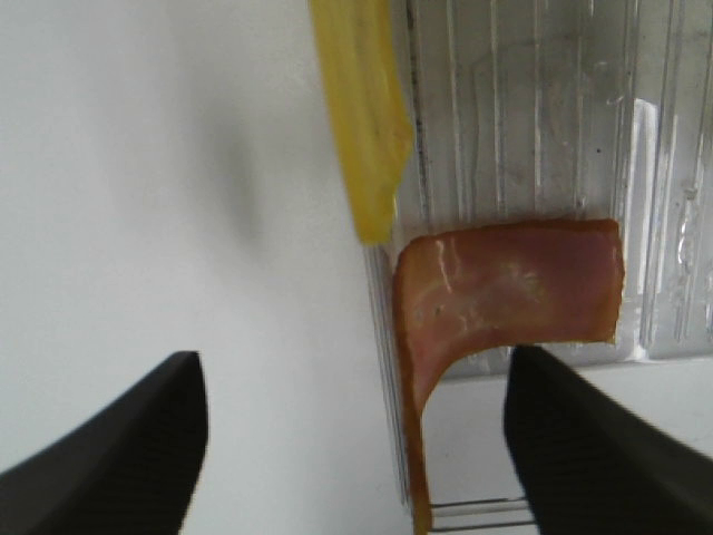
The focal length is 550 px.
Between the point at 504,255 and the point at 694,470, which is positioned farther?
the point at 504,255

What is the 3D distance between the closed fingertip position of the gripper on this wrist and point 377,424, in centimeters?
8.2

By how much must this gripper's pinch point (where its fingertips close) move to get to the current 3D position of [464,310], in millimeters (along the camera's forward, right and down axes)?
(50, 34, -11)

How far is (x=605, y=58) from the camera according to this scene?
14.4 centimetres

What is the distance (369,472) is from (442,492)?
0.03m

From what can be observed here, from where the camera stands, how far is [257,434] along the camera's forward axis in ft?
0.65

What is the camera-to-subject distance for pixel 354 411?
0.19m

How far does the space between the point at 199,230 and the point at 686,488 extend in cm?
13.5

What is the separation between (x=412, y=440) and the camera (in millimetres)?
198

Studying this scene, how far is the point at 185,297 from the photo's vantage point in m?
0.17

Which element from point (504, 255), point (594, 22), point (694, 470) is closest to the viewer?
point (694, 470)

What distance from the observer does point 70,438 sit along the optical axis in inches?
3.26

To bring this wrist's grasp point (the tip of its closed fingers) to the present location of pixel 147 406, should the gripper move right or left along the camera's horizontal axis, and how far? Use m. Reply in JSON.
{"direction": "left", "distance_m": 0.034}

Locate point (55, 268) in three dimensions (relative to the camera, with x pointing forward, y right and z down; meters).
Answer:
(0.171, -0.092, 0.008)

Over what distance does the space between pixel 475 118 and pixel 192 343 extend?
114 millimetres

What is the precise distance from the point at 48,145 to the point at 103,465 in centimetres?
11.1

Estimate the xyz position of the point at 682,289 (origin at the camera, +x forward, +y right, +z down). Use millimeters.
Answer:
(171, 101, 14)

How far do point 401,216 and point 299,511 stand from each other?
127 millimetres

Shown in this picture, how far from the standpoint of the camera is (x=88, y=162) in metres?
0.16

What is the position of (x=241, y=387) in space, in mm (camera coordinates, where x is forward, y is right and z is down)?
(190, -39, 50)

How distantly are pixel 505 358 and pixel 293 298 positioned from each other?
0.07 metres

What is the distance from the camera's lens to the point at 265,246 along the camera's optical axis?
6.61 inches

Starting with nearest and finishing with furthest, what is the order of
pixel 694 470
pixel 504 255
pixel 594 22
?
pixel 694 470
pixel 594 22
pixel 504 255

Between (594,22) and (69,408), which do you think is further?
(69,408)

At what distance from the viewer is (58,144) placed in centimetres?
15.5

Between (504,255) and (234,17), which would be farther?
(504,255)

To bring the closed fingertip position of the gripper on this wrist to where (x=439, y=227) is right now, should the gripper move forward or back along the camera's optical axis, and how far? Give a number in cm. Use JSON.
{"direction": "forward", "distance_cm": 4.3}
